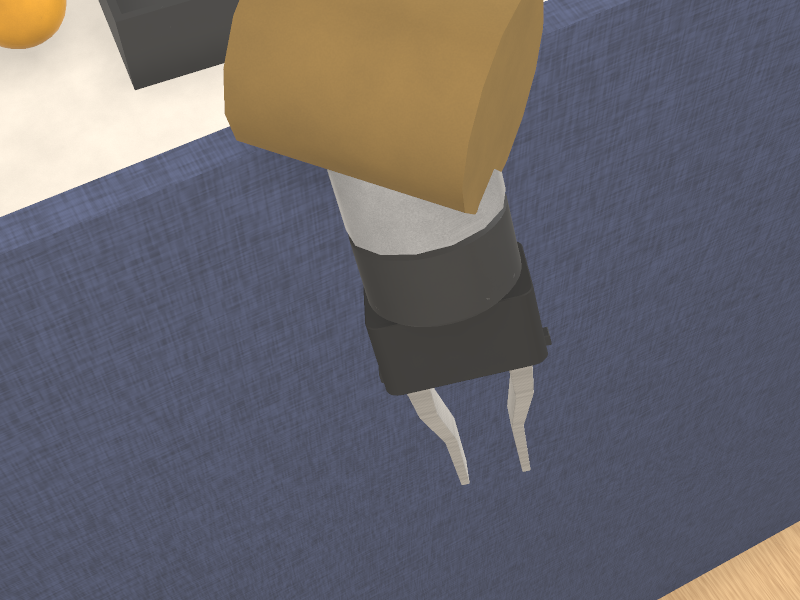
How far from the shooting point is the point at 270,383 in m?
0.712

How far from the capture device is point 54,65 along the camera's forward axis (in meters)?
1.011

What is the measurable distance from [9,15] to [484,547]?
0.621 meters

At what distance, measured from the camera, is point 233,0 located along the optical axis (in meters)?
0.960

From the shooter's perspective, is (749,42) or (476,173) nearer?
(476,173)

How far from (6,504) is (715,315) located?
0.566 m

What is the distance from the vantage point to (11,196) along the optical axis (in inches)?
36.74

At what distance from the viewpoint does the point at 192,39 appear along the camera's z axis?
97.5 cm

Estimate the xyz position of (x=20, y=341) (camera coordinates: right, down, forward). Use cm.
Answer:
(-17.9, 2.0, 57.1)

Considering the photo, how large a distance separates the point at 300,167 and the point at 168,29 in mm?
433

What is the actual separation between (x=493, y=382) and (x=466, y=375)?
0.955 ft

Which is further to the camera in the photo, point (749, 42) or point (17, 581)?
point (17, 581)

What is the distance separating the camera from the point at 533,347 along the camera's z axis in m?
0.566

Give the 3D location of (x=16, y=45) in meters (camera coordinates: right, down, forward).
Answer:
(-0.315, -0.209, 0.993)

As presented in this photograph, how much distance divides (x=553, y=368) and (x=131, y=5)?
0.485m

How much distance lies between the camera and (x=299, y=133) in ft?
1.611

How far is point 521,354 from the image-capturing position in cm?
56.8

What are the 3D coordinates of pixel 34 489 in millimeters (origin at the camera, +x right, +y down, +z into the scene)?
(-204, 106, 674)

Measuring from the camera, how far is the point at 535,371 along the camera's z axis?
0.881m

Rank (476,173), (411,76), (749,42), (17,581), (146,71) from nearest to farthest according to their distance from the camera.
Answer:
(411,76), (476,173), (749,42), (17,581), (146,71)

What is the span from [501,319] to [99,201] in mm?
188

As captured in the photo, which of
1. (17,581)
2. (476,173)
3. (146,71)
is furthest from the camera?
(146,71)

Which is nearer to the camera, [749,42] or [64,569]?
[749,42]
